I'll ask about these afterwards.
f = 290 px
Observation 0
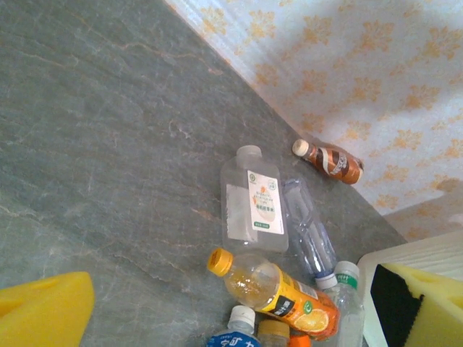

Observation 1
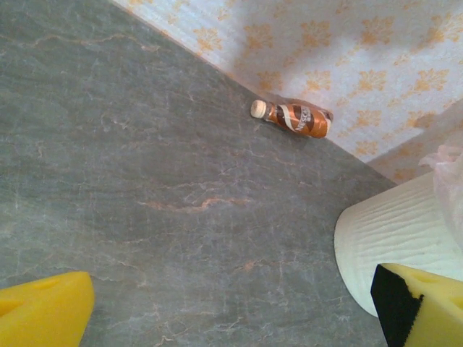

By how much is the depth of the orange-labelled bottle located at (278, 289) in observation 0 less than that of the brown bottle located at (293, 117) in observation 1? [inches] 7.9 inches.
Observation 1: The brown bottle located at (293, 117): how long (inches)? Around 6.4 inches.
